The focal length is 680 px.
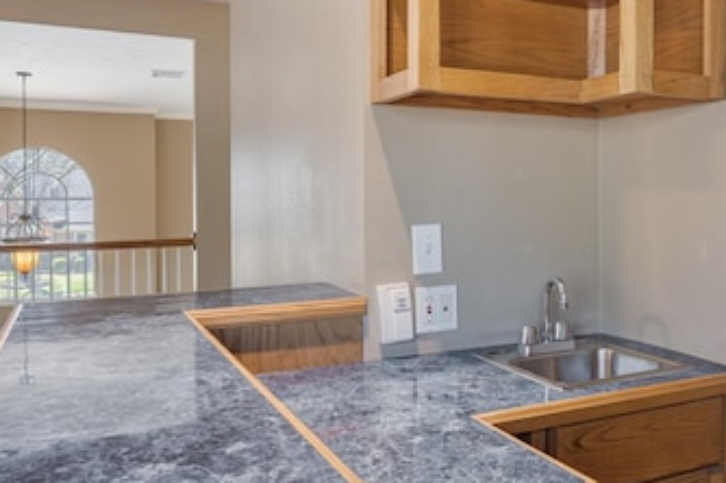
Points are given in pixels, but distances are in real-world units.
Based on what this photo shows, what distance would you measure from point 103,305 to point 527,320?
1045 mm

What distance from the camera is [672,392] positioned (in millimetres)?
1360

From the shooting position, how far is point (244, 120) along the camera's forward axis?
293cm

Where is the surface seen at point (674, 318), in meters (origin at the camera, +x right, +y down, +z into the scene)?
(0.79, 0.20, 1.65)

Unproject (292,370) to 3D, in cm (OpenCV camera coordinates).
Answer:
(-15, 29, 161)

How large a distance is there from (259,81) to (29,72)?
14.9 ft

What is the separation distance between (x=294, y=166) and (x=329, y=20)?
50cm

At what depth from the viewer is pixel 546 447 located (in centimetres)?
128

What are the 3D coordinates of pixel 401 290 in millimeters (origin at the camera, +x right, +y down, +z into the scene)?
(98, 115, 1646)

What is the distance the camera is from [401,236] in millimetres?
1652

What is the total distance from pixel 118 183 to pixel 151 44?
4011 mm

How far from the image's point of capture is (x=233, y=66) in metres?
3.16

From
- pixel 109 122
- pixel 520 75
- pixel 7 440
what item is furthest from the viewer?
pixel 109 122

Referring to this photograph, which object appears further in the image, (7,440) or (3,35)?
(3,35)

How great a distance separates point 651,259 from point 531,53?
63 cm

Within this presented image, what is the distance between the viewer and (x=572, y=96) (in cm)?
155

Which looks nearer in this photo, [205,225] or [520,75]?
[520,75]

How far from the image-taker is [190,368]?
1.07 m

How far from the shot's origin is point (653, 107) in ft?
5.38

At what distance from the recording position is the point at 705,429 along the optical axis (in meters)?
1.43

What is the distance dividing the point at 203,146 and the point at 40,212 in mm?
4981

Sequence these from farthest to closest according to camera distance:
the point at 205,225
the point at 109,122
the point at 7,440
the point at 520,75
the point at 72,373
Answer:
the point at 109,122
the point at 205,225
the point at 520,75
the point at 72,373
the point at 7,440

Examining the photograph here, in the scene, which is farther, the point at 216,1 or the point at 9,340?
the point at 216,1
